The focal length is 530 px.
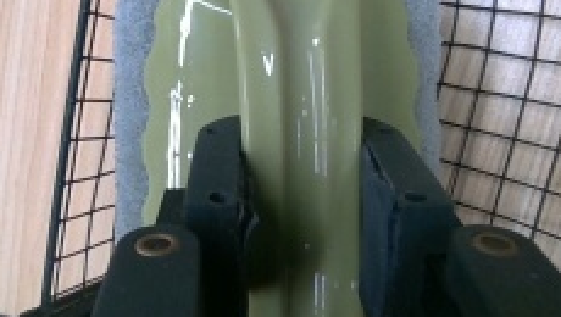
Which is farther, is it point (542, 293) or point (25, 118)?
point (25, 118)

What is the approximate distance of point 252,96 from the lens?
3.50 inches

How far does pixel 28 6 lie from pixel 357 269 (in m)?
0.253

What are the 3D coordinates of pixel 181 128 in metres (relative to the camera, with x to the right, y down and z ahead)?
(-0.020, -0.006, 0.107)

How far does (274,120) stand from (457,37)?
0.379 feet

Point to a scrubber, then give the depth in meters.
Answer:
(279, 59), 0.087 meters

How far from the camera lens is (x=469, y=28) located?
0.179m

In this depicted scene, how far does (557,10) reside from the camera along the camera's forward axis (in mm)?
167

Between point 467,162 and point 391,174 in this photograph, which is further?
point 467,162

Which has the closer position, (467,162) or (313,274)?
(313,274)

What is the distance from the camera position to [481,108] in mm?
180

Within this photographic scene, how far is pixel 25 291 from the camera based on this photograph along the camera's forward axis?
294 millimetres

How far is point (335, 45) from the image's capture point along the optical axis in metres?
0.089

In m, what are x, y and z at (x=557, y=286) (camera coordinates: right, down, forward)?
(0.033, 0.015, 0.066)

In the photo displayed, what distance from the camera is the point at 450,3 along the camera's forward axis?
18.0cm

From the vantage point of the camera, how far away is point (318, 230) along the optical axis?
0.296 feet
